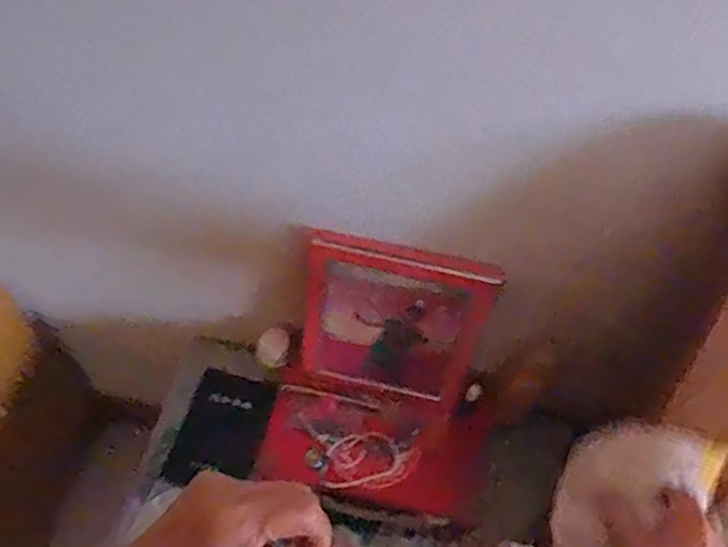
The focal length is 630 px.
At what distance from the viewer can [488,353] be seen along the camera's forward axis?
0.722m

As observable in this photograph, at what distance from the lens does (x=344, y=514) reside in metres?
0.728

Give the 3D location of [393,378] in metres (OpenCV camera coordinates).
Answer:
(0.033, 0.118, 0.722)

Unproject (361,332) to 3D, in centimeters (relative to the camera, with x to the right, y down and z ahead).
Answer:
(-0.2, 6.4, 69.2)

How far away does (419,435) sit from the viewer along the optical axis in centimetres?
72.2

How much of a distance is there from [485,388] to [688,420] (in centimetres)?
26.9

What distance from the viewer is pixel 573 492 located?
1.623 feet

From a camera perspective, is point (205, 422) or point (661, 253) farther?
point (205, 422)

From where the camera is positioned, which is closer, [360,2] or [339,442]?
[360,2]

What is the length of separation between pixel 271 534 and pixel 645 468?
0.987ft

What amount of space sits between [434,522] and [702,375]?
37.6cm

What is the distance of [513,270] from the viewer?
69.1cm

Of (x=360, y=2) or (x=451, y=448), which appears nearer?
(x=360, y=2)

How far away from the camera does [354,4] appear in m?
0.554

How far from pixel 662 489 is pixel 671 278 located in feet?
0.952

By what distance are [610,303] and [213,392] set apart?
48.3 centimetres

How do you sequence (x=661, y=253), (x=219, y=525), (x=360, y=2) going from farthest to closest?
(x=661, y=253), (x=360, y=2), (x=219, y=525)

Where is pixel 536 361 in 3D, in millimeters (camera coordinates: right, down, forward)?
(198, 101, 727)

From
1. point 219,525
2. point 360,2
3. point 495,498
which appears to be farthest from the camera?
point 495,498

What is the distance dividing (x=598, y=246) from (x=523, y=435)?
23.5cm

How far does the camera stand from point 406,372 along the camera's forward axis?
2.347ft

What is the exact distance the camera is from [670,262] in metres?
0.673

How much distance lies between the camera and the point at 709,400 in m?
0.476
